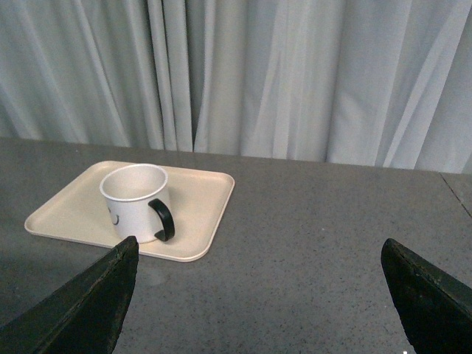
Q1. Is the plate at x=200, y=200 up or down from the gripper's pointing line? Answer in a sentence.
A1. In the tool frame, the vertical direction toward the plate at x=200, y=200 is down.

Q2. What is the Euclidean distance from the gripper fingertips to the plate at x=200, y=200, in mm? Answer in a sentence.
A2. Measured at the fingertips, my distance to the plate at x=200, y=200 is 429 mm.

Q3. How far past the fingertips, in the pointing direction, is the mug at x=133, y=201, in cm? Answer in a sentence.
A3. Depth-wise, along the approach, the mug at x=133, y=201 lies in front of the fingers by 23.9 cm.

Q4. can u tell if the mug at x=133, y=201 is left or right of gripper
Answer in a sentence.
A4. The mug at x=133, y=201 is positioned to the gripper's left.

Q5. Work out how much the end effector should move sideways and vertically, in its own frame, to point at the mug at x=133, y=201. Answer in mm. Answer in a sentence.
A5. To line the gripper up with the mug at x=133, y=201 in its own frame, it should move 142 mm to the left and 145 mm down.

